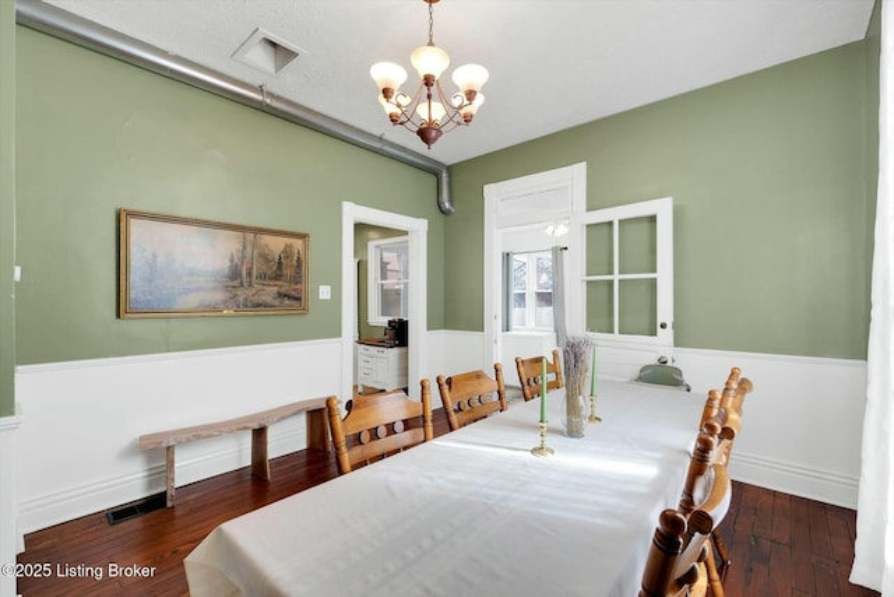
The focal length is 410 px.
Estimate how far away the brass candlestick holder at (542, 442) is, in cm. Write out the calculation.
Edges: (539, 422), (548, 456)
True span ~ 12.8 cm
Apparent span = sqrt((548 - 539)**2 + (456 - 422)**2) = 35 px
Depth = focal length * true span / apparent span = 410 * 12.8 / 35 = 149.9 cm
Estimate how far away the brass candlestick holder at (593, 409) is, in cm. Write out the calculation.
Edges: (595, 395), (595, 423)
True span ~ 12.8 cm
Apparent span = 423 - 395 = 28 px
Depth = focal length * true span / apparent span = 410 * 12.8 / 28 = 187.4 cm
